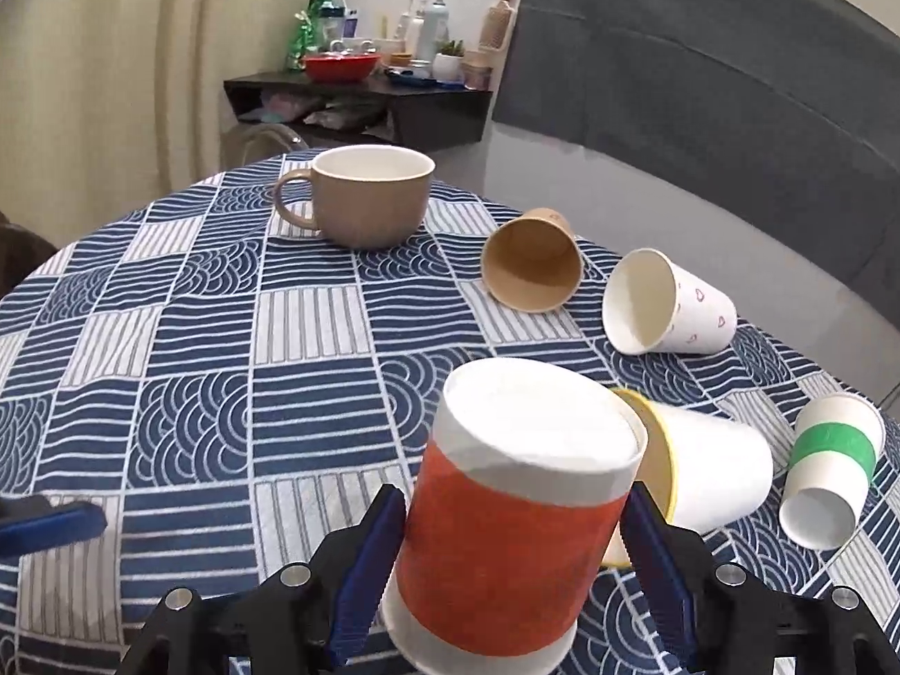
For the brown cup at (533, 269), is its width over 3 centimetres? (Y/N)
Y
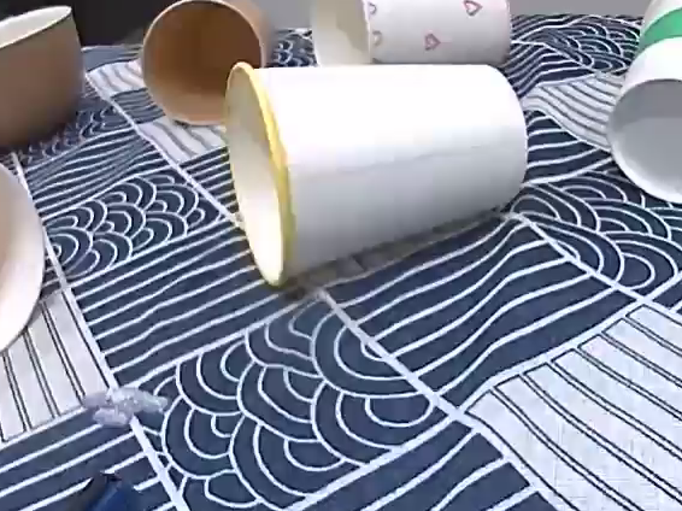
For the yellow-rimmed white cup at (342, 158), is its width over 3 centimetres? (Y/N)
Y
